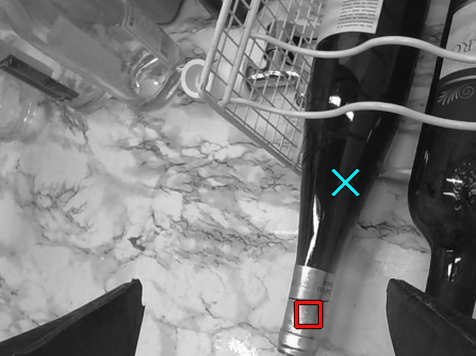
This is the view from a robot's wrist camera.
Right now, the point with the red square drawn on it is 14 centimeters from the gripper tips.
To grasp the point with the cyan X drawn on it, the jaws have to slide right.
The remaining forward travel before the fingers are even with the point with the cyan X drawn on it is 13 centimeters.
